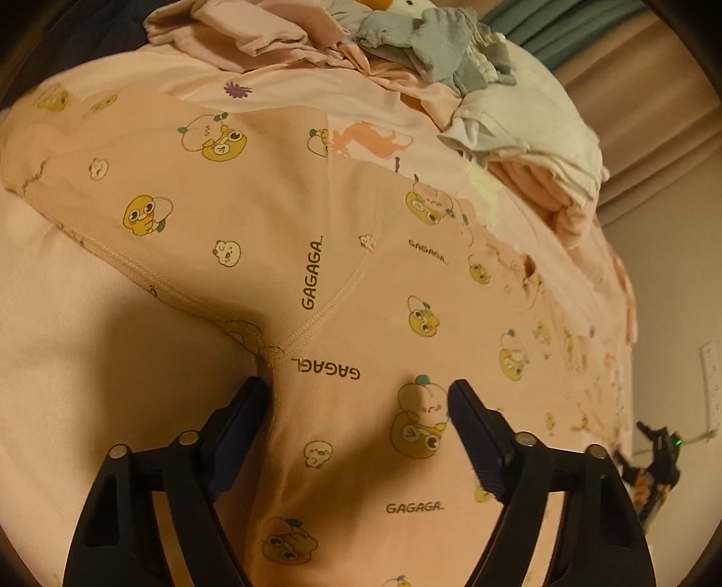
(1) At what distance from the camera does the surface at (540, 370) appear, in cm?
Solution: 21.4cm
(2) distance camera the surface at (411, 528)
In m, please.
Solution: 0.104m
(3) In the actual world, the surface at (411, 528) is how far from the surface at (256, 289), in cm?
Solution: 13.5cm
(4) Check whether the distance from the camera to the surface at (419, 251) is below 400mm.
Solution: Yep
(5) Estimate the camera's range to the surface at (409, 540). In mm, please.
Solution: 100mm
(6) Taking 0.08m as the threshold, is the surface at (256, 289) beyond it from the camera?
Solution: Yep
